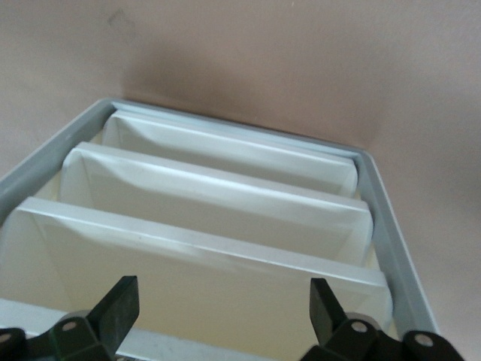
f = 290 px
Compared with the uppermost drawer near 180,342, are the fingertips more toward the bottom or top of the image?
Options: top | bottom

top

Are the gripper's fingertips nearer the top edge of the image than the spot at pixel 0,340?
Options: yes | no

yes

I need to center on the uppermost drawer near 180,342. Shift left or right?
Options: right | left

left

